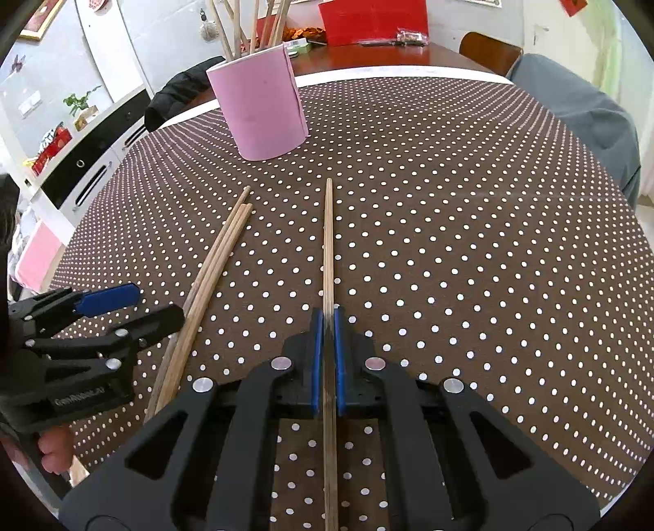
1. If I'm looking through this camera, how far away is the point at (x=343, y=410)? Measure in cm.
Somewhere near 6.4 cm.
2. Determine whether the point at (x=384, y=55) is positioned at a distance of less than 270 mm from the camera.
no
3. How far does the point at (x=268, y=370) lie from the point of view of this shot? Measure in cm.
Looks like 7.3 cm.
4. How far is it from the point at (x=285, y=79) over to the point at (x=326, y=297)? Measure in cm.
roughly 19.5 cm
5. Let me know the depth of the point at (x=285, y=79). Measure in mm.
I'd estimate 190 mm.
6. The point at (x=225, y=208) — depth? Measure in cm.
Its depth is about 20.4 cm.
